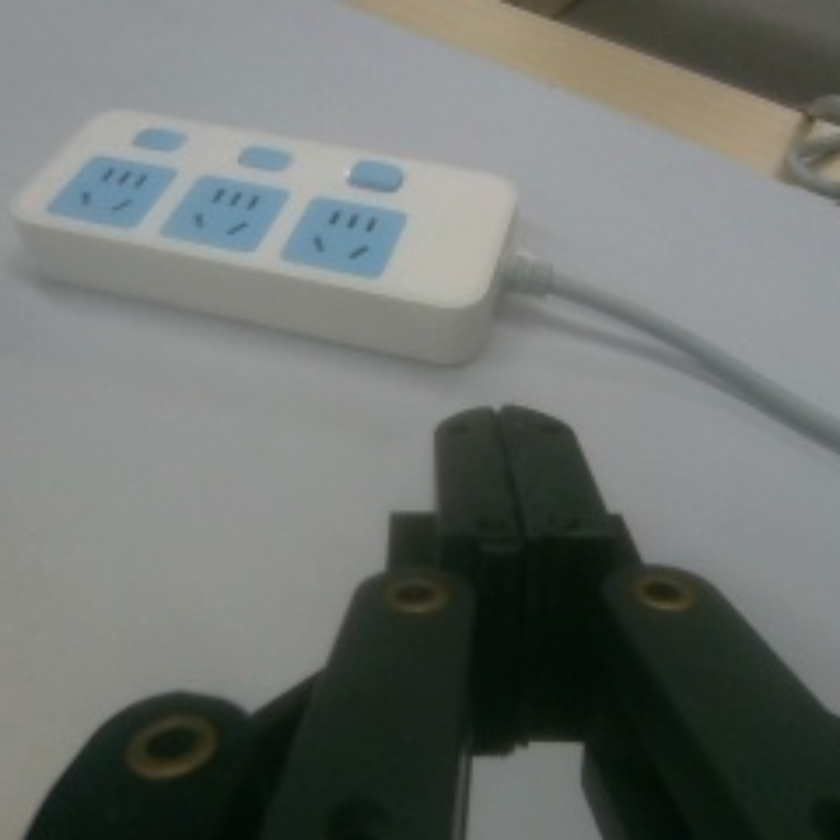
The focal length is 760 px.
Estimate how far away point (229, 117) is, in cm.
34.2
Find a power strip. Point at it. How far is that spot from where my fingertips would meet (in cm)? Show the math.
Where the fingertips would meet: pixel (489, 464), depth ≈ 11.2 cm
Power strip: pixel (267, 239), depth ≈ 24.9 cm
Forward = object depth - fingertip depth = 24.9 - 11.2 = 13.7 cm
Right of the fingertips ≈ -6.2 cm
Down from the fingertips ≈ -6.6 cm
Distance = √(forward² + right² + down²) = √(13.7² + (-6.2)² + (-6.6)²) = 16.4 cm
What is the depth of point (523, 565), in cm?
8.4
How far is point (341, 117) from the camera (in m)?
0.345
